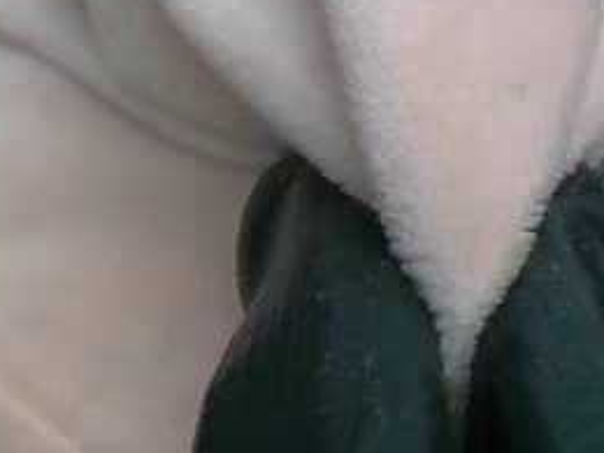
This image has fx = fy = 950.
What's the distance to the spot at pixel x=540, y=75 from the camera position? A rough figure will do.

Around 7 cm.

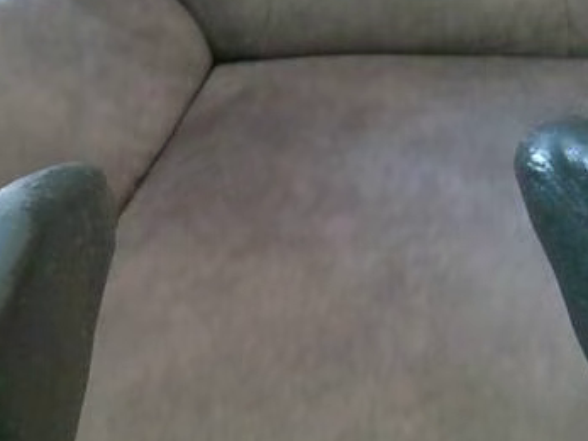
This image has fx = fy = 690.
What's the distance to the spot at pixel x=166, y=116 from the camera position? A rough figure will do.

Around 57 cm.

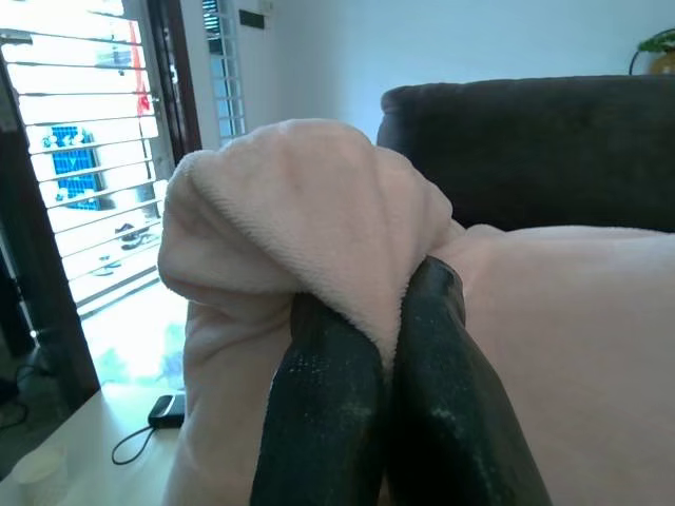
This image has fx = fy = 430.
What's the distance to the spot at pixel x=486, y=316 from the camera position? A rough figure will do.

Around 10 cm.

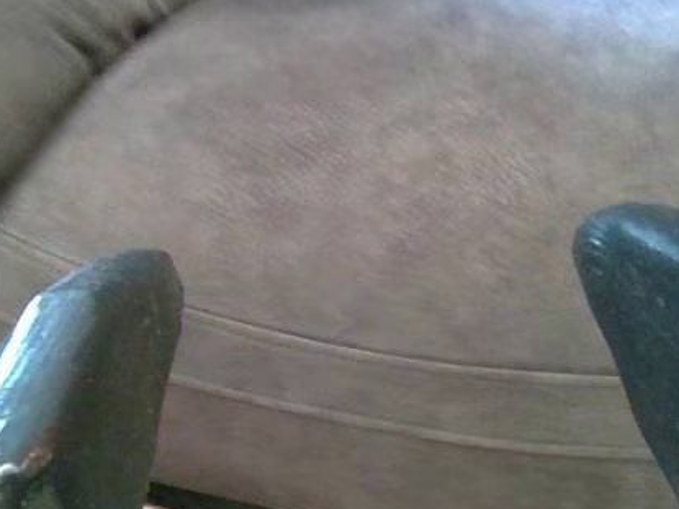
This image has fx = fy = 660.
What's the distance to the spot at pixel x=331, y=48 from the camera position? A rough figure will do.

Around 36 cm.

